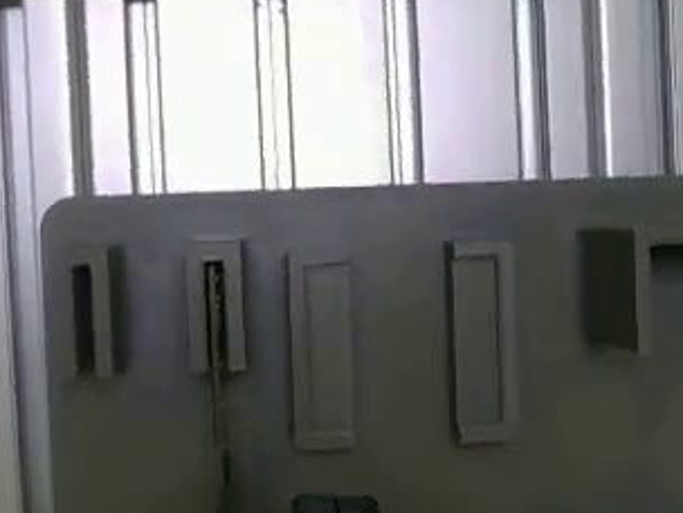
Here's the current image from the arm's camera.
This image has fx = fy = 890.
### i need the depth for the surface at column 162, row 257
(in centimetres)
Approximately 25.9 cm.

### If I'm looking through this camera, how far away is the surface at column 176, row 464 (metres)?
Its depth is about 0.261 m.

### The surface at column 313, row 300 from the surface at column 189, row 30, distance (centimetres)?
Approximately 9.0 cm.

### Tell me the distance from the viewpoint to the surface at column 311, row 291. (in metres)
I'd say 0.257 m.

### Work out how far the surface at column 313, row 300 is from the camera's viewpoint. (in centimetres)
Close to 25.7 cm.

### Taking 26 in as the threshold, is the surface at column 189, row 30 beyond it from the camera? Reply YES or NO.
NO

